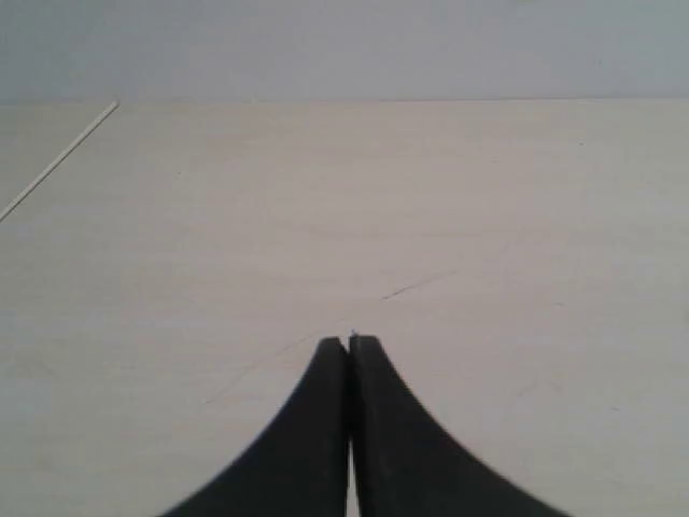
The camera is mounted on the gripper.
**Give me the range from the camera to the spot at pixel (280,497). Report lengths in meters.**
0.062 m

**Could you tell me how far apart the spot at pixel (276,36) and the spot at pixel (180,262) really are, in meters?**
0.314 m

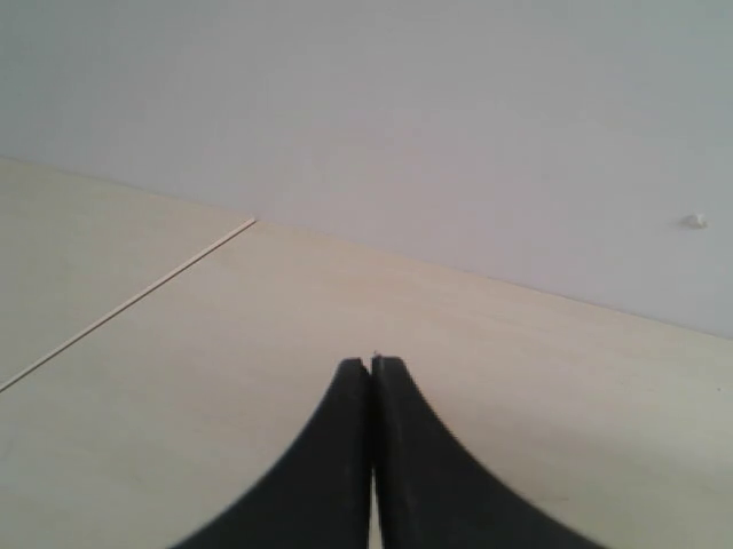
**Give me the range from the camera to the spot at pixel (237,302). Report lengths in meters.**
0.552 m

**Could you tell me how far apart the spot at pixel (237,302) and the spot at pixel (148,349) really are, in meters?**
0.105 m

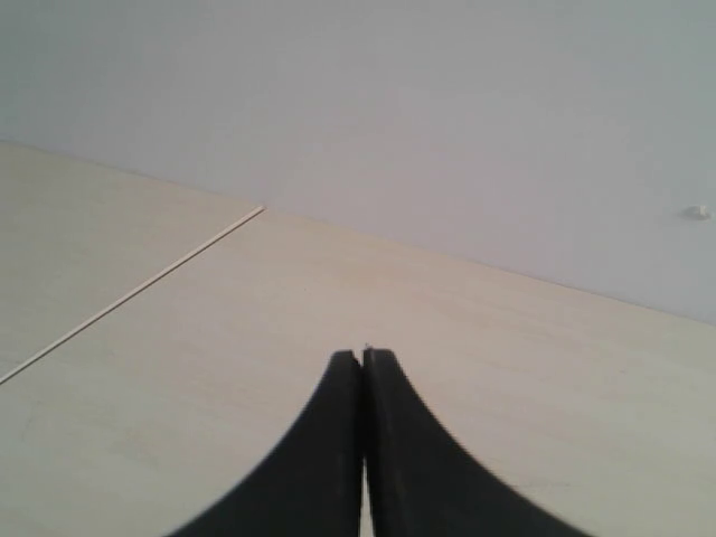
**Give me the range from the camera to the spot at pixel (609,288). Report lengths in meters.**
0.637 m

**Could you tell me how far apart the spot at pixel (410,312) and the spot at pixel (404,480) really are, in meters?**
0.491 m

